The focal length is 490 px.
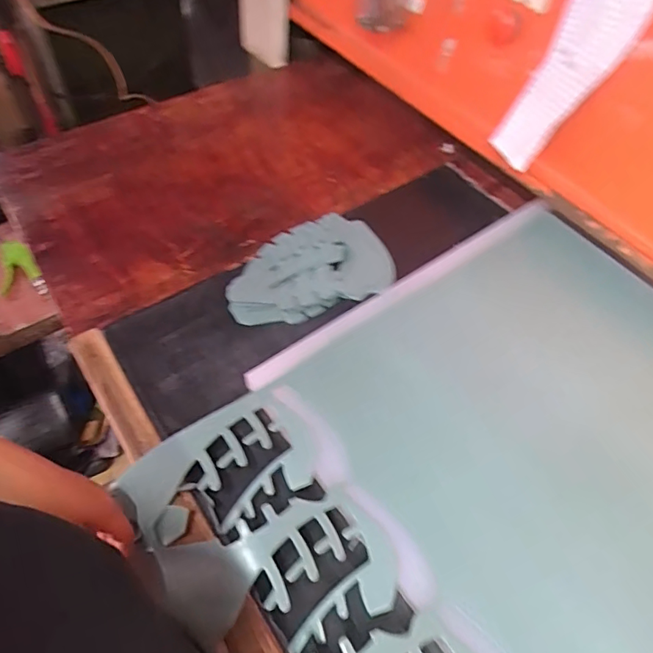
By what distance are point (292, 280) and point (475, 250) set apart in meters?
0.25

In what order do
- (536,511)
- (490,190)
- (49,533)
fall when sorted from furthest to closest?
(490,190)
(536,511)
(49,533)

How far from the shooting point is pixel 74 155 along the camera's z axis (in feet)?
2.50

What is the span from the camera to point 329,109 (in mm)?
875

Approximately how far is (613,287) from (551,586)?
39.1 cm

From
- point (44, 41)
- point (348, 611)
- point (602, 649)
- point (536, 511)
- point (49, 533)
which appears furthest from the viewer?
point (44, 41)

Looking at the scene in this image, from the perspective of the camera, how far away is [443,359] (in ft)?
2.05

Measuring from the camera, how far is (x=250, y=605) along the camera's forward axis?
1.351 ft

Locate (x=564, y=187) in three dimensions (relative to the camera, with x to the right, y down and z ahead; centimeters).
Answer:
(28.8, -16.8, 59.1)

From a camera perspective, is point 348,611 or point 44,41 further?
point 44,41

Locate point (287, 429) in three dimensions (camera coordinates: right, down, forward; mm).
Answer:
(-41, 106, 505)

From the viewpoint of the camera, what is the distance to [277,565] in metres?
0.42

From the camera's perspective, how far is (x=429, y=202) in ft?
2.56

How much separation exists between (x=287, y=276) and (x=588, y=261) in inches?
16.38

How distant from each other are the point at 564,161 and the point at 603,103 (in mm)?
68

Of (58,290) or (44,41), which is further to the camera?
(44,41)

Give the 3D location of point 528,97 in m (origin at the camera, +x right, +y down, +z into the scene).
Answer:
(0.249, -0.281, 0.600)

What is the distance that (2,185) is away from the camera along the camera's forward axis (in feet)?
2.56

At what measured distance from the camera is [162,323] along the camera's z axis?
0.60m

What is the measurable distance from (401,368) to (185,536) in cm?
31.6

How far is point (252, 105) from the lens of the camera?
887 mm

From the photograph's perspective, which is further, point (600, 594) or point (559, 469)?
point (559, 469)

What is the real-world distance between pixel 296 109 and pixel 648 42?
557 millimetres
